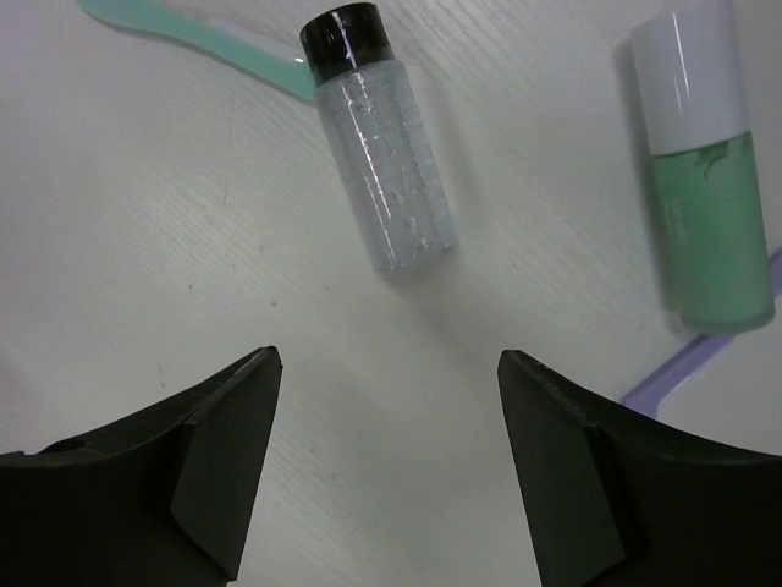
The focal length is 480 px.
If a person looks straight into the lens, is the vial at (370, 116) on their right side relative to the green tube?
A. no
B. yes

B.

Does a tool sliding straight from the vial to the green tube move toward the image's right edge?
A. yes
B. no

A.

